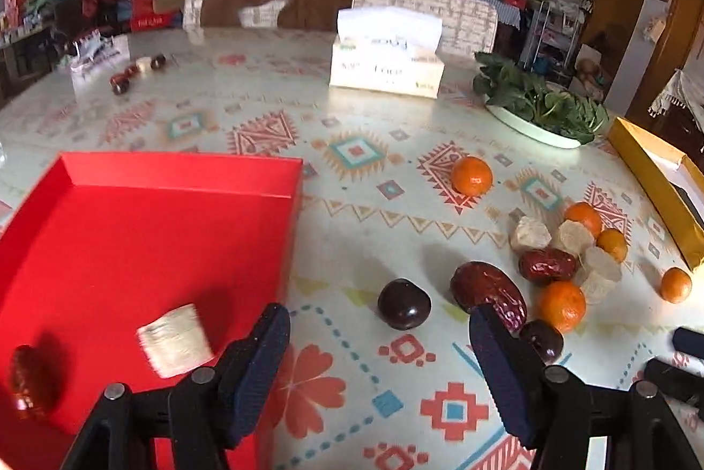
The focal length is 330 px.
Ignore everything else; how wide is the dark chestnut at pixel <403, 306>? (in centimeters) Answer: roughly 2.8 centimeters
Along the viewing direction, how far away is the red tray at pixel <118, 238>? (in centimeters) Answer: The red tray at pixel <118, 238> sits about 17.7 centimeters away.
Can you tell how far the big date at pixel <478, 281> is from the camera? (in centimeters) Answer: Around 17.5 centimeters.
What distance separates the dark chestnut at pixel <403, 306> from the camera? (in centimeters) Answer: It's about 16.6 centimeters away.
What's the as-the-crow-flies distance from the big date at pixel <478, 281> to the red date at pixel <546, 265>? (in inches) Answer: Best guess: 2.4 inches.
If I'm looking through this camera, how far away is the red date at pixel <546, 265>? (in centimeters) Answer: Approximately 19.9 centimeters.
